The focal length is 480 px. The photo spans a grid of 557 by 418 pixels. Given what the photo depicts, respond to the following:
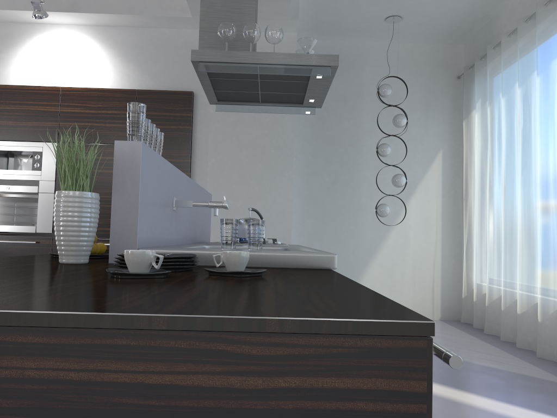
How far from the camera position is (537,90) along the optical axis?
14.0ft

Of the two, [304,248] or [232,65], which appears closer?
[304,248]

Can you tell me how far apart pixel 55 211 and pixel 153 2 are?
13.1 ft

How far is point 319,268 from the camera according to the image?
175cm

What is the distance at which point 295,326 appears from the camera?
66 centimetres

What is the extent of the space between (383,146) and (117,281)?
15.2ft

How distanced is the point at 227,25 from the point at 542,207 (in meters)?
3.04

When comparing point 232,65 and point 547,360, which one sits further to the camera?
point 547,360

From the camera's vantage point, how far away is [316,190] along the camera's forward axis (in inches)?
238

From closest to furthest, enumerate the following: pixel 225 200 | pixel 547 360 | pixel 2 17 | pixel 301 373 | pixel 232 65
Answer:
1. pixel 301 373
2. pixel 225 200
3. pixel 232 65
4. pixel 547 360
5. pixel 2 17

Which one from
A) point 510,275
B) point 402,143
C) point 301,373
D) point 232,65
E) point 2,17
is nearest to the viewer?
point 301,373

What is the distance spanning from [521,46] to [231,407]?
4.92m

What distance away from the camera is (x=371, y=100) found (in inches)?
242

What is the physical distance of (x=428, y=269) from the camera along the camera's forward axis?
6027 mm

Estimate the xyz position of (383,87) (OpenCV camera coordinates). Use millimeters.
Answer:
(1175, -1358, 5413)

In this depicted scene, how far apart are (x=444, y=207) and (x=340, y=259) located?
4.82ft

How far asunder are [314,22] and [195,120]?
1.87 metres

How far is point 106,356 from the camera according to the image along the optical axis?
65cm

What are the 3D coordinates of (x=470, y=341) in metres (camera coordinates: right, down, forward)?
(1.88, 1.30, 4.73)

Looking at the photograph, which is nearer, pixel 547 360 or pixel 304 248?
pixel 304 248

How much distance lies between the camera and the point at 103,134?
5114mm

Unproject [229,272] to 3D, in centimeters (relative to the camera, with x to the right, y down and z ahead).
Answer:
(-13, 17, 129)

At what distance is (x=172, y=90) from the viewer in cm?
522
